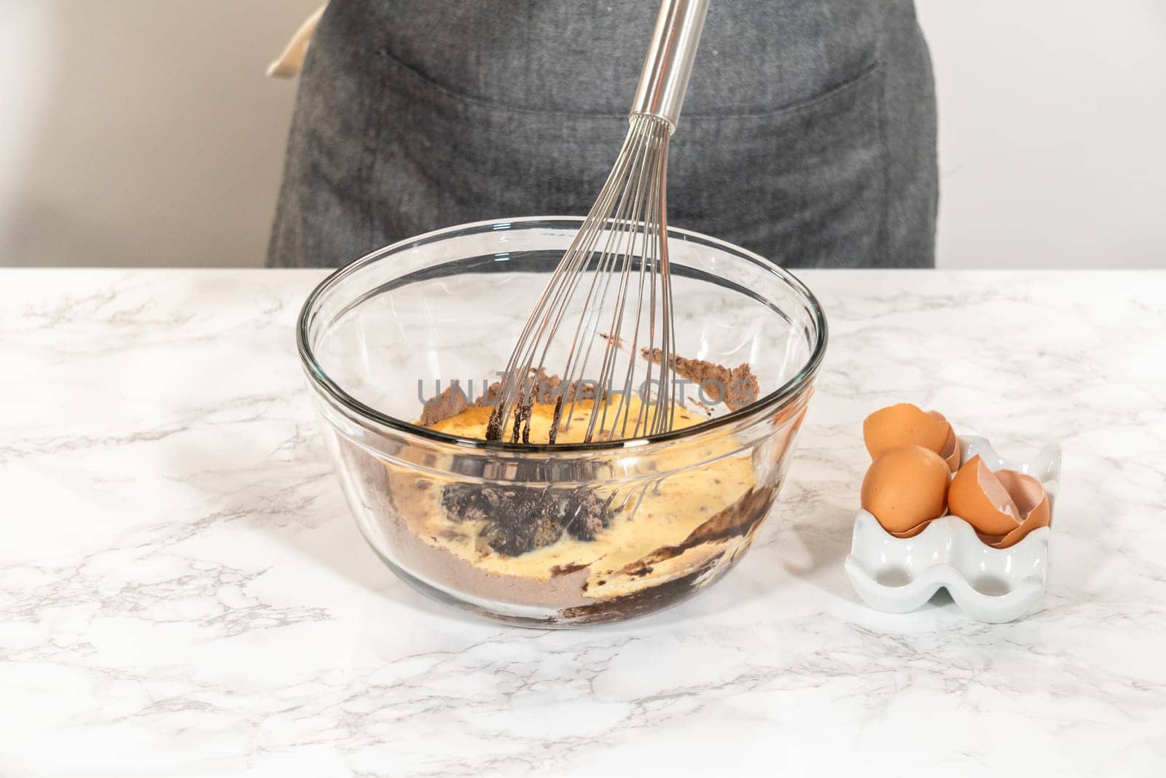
farther object (the white ceramic egg holder near x=957, y=554 | the spot at x=192, y=332) - the spot at x=192, y=332
the bowl rim near x=618, y=445 distance from the white ceramic egg holder near x=957, y=554 - 204 millimeters
the glass mixing bowl near x=530, y=488–the brown eggshell near x=906, y=488 distance - 204 millimeters
the glass mixing bowl near x=530, y=488 distance to camera - 774 millimeters
the brown eggshell near x=906, y=488 range from camera - 852 millimeters
Distance (the spot at x=1123, y=663, the chocolate batter clump near x=526, y=515) - 304 millimeters
real distance the spot at x=192, y=332 to the spot at x=2, y=610 - 316 millimeters
the chocolate batter clump near x=526, y=515 camera depth - 791 millimeters
